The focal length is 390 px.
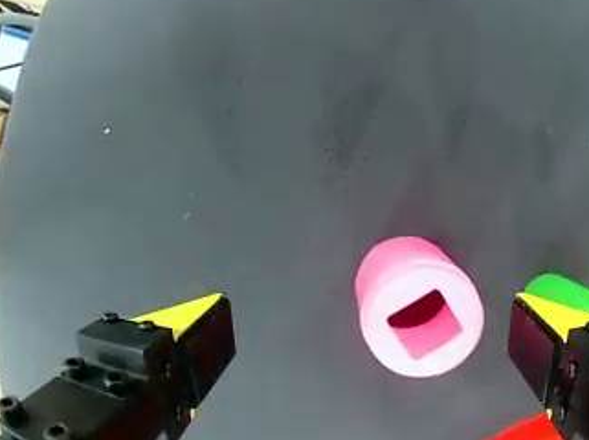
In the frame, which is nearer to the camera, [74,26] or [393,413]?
[393,413]

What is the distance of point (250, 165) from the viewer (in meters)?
0.158

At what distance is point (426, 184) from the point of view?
14.5 cm

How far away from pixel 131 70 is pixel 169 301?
4.27 inches

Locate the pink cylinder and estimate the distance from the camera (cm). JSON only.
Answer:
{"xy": [417, 308], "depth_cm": 10.3}

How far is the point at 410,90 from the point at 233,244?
0.314 ft

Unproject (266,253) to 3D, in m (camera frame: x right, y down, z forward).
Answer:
(-0.011, 0.014, 0.158)

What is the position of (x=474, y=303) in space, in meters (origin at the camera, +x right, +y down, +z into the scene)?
(0.047, 0.024, 0.095)

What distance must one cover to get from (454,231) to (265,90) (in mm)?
96

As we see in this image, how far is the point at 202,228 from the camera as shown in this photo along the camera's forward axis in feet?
0.535

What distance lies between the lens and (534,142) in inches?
5.31

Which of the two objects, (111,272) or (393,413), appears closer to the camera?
(393,413)

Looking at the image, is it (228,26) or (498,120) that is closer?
(498,120)

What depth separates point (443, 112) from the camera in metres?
0.142

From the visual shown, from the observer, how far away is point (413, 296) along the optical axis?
0.097 m

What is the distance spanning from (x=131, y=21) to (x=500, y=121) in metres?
0.183

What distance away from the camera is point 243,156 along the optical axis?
15.8cm

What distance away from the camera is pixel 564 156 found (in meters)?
0.132
